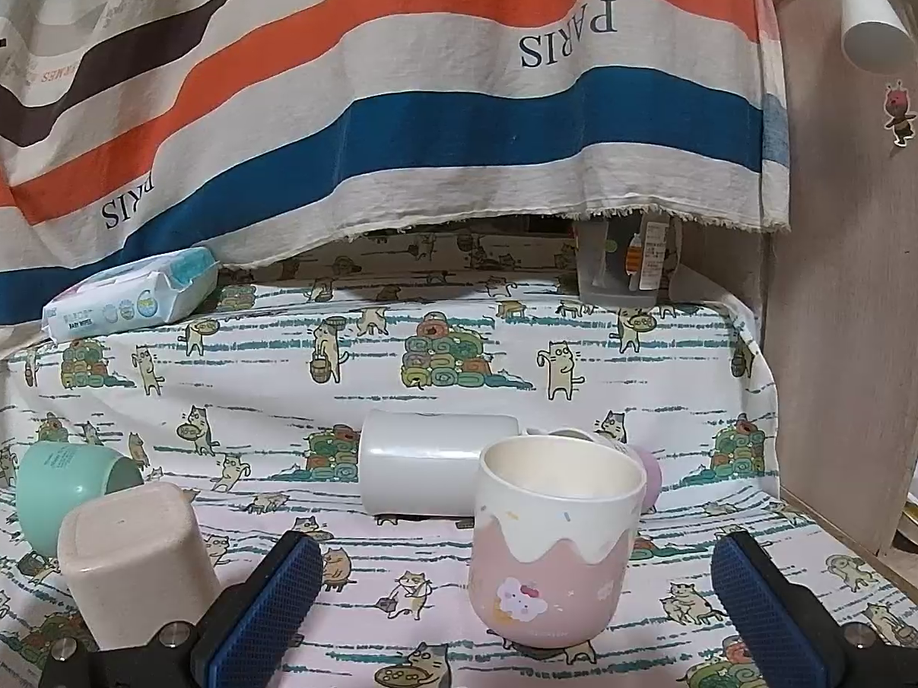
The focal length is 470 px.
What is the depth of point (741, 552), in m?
0.097
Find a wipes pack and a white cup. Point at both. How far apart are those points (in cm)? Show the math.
Wipes pack: pixel (161, 289), depth ≈ 33.0 cm
White cup: pixel (419, 464), depth ≈ 31.1 cm
Difference across the image ≈ 29.9 cm
Depth difference = 33.0 - 31.1 = 1.9 cm
Distance = √(difference across the image² + depth difference²) = √(29.9² + 1.9²) = 30.0 cm
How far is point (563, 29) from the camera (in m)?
0.314
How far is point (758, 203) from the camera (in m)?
0.340
